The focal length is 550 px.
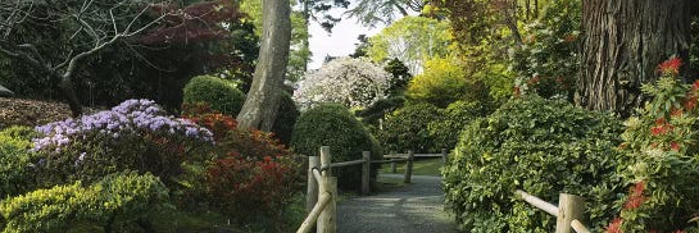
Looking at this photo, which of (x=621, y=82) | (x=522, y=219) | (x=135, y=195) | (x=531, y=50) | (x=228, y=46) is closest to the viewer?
(x=135, y=195)

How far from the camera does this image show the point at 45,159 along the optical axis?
5238mm

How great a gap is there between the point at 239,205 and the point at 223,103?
18.0 ft

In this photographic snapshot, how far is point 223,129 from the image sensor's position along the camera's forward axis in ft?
28.1

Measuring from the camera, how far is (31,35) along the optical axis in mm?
12483

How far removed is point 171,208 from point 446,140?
12.9 metres

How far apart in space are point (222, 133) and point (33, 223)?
4528 mm

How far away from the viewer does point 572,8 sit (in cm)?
1067

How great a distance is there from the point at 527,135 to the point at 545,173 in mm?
595

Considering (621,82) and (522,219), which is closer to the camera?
(522,219)

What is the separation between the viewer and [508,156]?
5966 millimetres

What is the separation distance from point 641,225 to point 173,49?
12.9m

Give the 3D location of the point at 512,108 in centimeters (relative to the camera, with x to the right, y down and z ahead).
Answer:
(189, -9, 655)

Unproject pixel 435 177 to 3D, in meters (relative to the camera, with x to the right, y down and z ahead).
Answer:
(2.22, 1.59, 14.40)

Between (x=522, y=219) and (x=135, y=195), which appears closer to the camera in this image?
(x=135, y=195)

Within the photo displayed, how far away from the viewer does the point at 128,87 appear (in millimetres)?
14674

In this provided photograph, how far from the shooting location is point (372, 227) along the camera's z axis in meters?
6.73

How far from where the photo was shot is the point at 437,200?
9174 millimetres

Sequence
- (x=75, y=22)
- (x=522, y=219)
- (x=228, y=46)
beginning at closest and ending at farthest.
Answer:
(x=522, y=219) < (x=75, y=22) < (x=228, y=46)

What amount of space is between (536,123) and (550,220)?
1177mm

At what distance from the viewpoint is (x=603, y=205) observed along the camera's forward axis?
5347mm

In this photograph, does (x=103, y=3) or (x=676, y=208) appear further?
(x=103, y=3)

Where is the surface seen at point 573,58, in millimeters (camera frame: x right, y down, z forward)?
(3167, -823, 8036)
